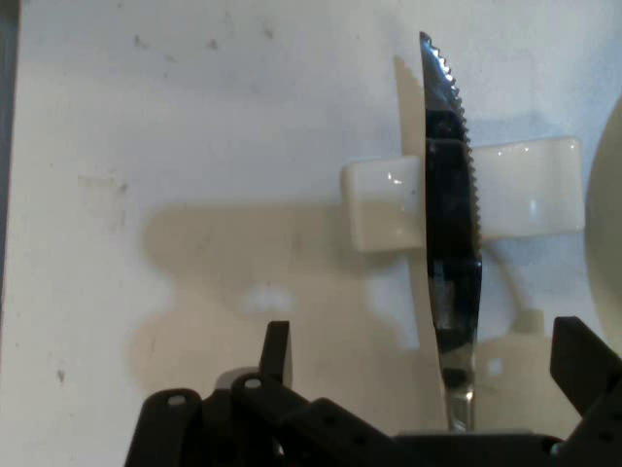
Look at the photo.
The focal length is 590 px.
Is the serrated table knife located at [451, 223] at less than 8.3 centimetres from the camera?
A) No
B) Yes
A)

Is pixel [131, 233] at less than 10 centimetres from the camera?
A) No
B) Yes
A)

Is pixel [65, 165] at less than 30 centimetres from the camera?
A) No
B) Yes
B)

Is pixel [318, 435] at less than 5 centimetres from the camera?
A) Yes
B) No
B)

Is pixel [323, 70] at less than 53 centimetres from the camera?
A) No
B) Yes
B)

